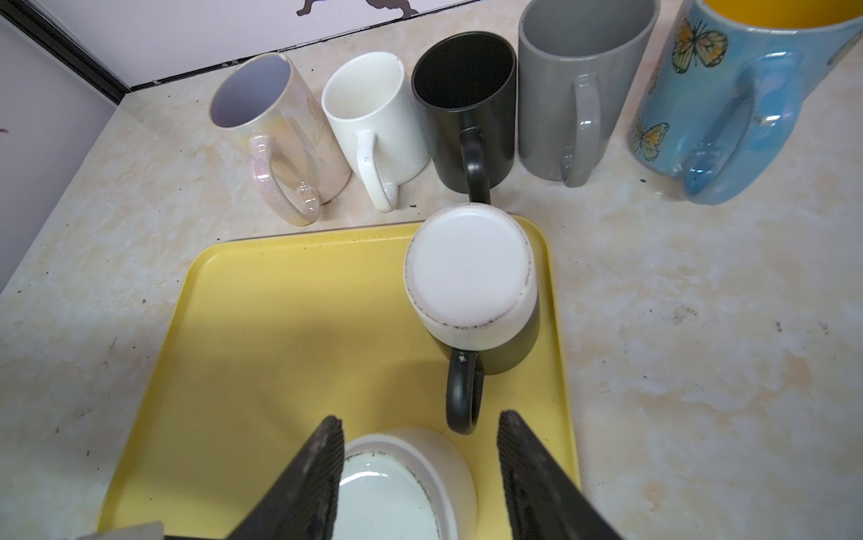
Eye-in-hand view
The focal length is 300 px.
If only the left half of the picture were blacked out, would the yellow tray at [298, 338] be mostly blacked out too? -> Yes
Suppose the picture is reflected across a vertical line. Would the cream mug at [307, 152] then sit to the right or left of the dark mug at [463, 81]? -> Right
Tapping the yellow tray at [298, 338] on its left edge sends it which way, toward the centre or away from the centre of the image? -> Toward the centre
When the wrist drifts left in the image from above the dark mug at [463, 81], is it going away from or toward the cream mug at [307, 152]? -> Toward
